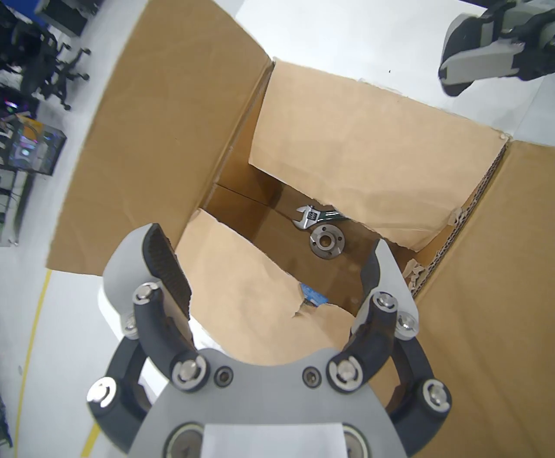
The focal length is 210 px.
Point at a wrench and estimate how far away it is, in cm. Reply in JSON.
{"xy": [313, 217], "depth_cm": 36.1}
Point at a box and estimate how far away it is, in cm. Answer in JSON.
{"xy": [168, 143], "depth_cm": 21.5}
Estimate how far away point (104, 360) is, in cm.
150.3
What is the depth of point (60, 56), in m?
2.317
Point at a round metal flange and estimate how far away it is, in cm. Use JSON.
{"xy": [330, 233], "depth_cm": 34.4}
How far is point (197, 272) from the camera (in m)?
0.245
